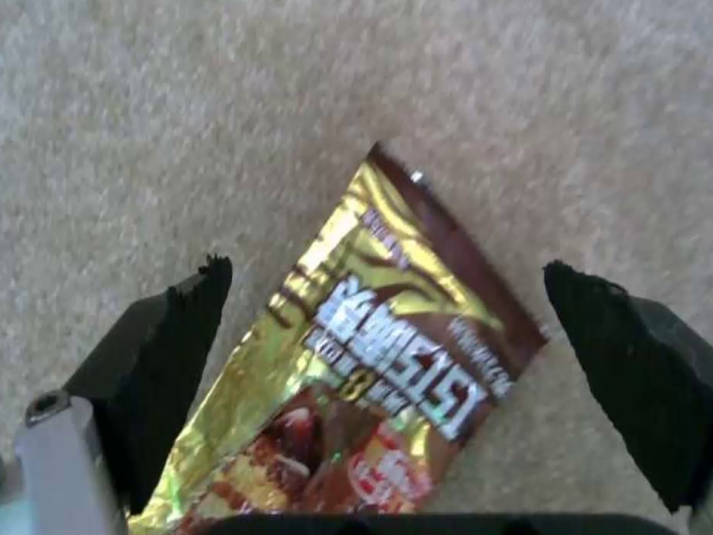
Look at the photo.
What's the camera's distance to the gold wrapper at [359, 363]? approximately 12.6 cm
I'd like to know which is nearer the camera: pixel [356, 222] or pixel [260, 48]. pixel [356, 222]
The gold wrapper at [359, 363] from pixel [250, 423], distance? approximately 3.9 cm
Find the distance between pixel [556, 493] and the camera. approximately 13.1 cm
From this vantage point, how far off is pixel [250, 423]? approximately 12.5 cm
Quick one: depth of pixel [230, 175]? approximately 14.5 cm
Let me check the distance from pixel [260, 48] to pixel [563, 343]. approximately 14.6 cm
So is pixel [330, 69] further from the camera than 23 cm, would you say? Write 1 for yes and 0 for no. 0
